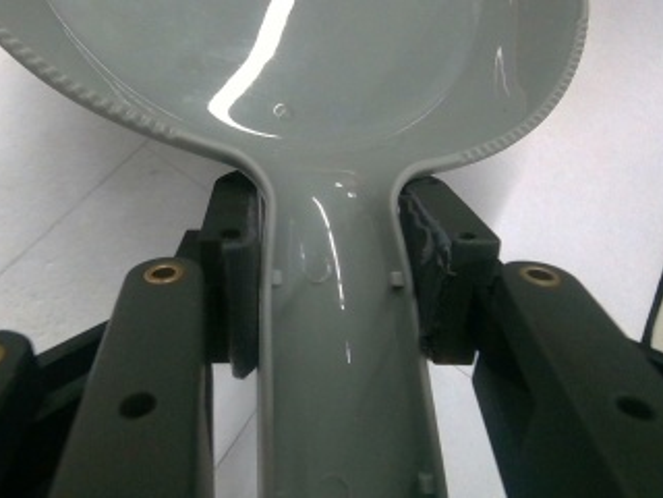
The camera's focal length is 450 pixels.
The range from the camera to point (208, 50) is 12.3 cm.
The camera is separated from point (419, 467) by 7.7 cm.
A string stretched from point (289, 152) to point (419, 467) would measure 7.7 cm.
